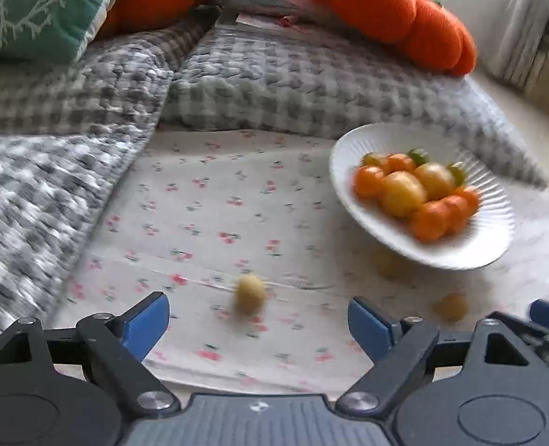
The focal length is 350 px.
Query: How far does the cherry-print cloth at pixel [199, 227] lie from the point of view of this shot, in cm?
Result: about 31.5 cm
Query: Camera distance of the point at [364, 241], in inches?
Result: about 12.9 in
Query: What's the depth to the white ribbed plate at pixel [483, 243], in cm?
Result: about 29.9 cm
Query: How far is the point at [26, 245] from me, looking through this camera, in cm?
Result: about 22.4 cm
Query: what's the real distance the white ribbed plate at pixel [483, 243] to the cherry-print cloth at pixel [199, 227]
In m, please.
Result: about 0.278 m
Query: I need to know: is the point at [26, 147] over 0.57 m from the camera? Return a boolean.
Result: false
